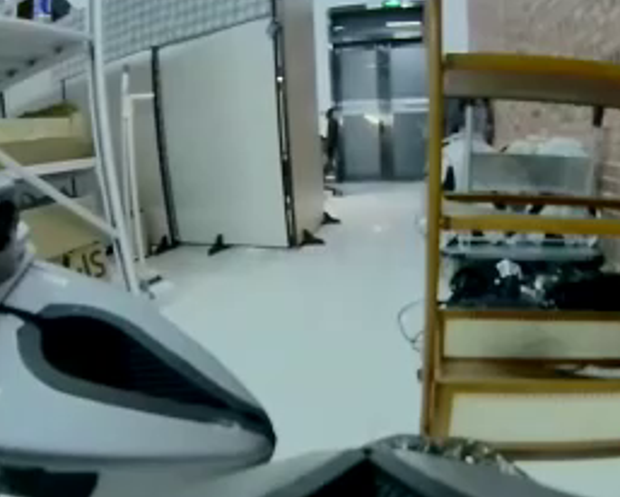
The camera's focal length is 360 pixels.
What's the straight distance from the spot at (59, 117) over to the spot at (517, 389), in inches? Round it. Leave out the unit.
56
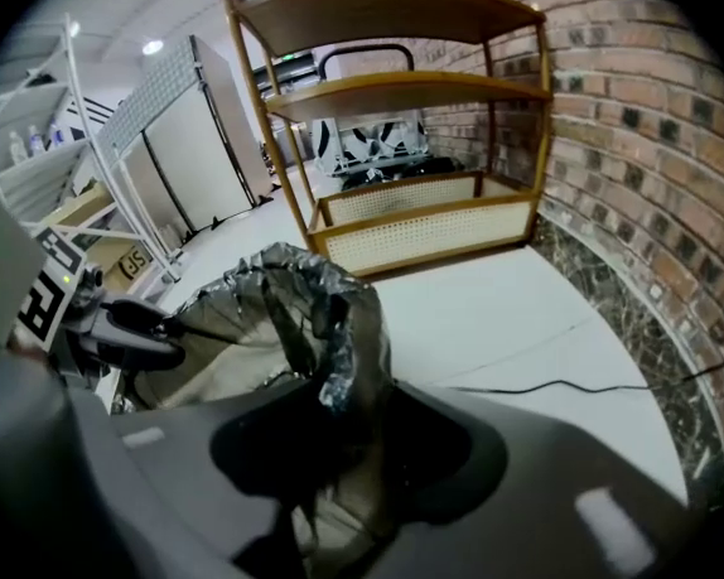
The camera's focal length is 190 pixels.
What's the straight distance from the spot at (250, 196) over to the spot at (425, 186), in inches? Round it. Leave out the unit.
64
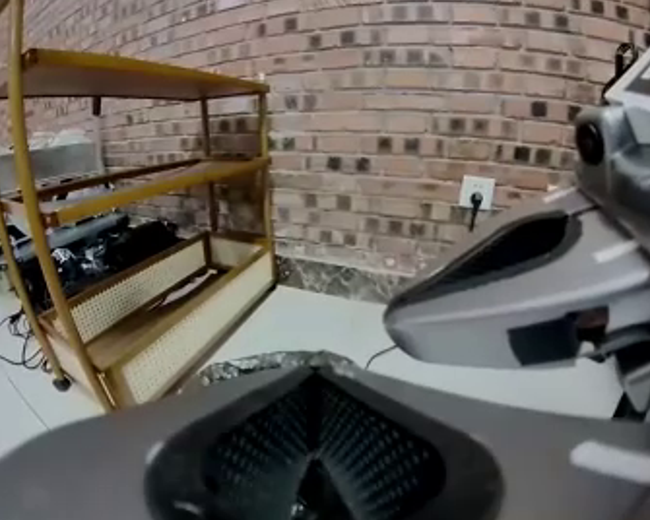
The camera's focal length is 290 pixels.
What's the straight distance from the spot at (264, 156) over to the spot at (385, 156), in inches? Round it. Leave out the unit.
14
